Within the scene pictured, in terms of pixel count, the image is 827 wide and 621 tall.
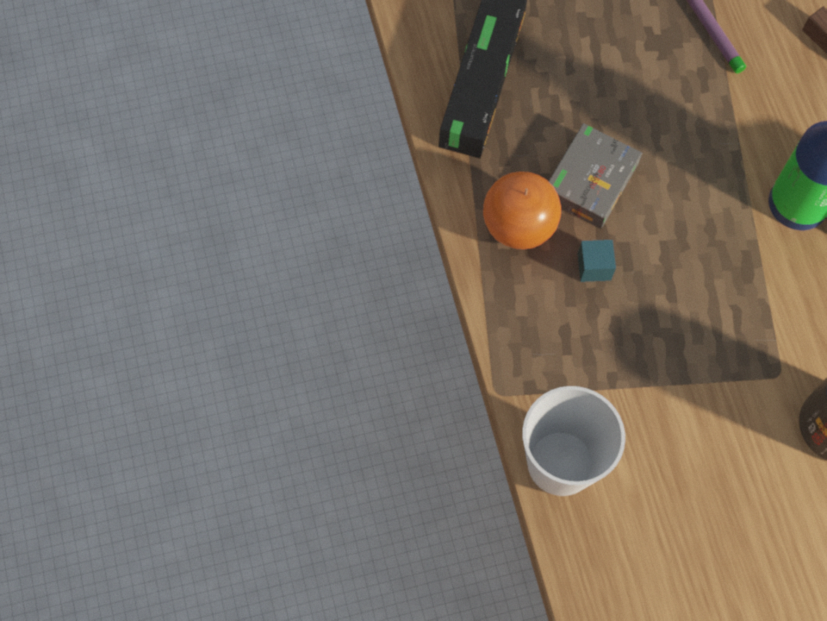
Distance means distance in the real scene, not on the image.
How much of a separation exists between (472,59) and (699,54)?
253 millimetres

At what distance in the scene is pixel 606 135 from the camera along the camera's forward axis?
1.40 meters

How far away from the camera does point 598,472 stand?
125.2 centimetres

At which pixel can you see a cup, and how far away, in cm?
[571,439], 130.3 cm

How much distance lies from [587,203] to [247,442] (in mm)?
781

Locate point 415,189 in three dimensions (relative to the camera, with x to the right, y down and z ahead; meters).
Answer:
(0.003, -0.188, 2.122)

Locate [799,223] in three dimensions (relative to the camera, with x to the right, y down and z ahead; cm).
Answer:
(39.1, -8.8, 138.2)

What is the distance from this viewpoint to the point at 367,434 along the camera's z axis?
1974mm

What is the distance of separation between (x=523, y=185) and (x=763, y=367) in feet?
0.97

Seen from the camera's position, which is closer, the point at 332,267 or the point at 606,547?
the point at 606,547

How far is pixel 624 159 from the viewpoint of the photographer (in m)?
1.39

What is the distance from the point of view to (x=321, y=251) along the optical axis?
2079mm

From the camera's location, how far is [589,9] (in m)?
1.49

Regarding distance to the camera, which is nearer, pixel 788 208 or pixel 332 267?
pixel 788 208

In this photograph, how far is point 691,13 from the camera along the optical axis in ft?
4.89

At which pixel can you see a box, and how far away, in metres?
[481,77], 1.407 metres

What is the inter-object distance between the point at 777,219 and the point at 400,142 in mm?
867

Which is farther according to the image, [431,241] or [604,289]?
[431,241]

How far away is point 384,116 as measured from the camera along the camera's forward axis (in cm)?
216.9
